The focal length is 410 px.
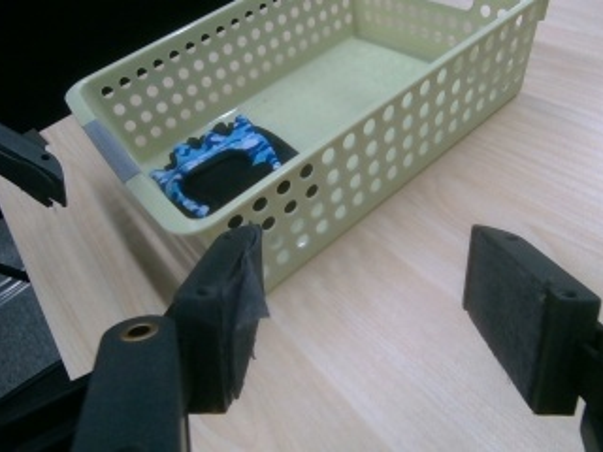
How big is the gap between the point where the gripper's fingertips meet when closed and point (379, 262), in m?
0.143

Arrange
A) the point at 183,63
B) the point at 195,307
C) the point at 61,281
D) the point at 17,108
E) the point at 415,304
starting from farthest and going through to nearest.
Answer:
the point at 17,108 > the point at 183,63 > the point at 61,281 > the point at 415,304 > the point at 195,307

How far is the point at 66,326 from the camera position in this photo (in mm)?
279

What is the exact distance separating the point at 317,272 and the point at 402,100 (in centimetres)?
11.3

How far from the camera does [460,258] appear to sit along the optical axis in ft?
0.779

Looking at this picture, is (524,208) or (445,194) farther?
(445,194)

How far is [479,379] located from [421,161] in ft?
0.476

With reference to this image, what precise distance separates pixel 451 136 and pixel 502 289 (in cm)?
22.4

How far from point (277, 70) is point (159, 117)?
122mm

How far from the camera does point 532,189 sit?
0.841 ft

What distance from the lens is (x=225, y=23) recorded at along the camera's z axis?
1.143ft

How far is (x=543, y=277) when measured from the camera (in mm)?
70

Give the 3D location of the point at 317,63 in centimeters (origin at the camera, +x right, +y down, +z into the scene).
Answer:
(1.7, -16.5, 41.2)

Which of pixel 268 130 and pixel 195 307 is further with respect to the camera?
pixel 268 130

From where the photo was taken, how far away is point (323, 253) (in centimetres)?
26.4

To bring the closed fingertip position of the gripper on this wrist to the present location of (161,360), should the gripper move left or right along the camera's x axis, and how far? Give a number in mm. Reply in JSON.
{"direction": "left", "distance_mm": 36}

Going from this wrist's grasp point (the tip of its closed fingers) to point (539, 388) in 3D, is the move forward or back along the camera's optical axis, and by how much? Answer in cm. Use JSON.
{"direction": "back", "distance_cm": 4.1}

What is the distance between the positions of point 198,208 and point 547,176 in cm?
23.0

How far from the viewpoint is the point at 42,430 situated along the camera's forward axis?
2.50 inches

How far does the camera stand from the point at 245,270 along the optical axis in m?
0.085

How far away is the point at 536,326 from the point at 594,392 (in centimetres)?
1.3

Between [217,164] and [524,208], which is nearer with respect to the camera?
[524,208]

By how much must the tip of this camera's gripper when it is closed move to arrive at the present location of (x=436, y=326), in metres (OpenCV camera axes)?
(0.057, 0.048, 0.104)

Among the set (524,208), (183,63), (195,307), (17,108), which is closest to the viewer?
(195,307)

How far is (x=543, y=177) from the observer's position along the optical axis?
26.0 centimetres

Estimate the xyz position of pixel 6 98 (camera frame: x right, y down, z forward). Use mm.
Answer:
(-716, -310, 1038)

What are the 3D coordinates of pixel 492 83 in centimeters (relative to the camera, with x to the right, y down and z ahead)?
(13.5, -10.0, 27.9)
